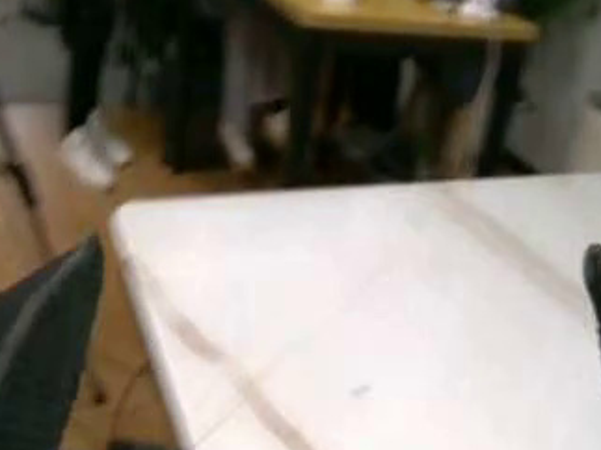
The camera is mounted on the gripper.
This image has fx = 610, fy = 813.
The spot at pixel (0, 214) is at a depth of 1913 mm.
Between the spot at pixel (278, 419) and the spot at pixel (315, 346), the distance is 75 mm.
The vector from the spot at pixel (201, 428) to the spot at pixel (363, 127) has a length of 2100 mm.
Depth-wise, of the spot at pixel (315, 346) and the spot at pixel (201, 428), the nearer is the spot at pixel (201, 428).
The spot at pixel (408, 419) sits 435 mm from the camera.
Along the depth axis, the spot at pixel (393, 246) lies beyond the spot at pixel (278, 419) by 206 mm.
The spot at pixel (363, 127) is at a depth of 2432 mm.
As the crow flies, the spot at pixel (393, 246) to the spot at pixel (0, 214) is 1679 mm.
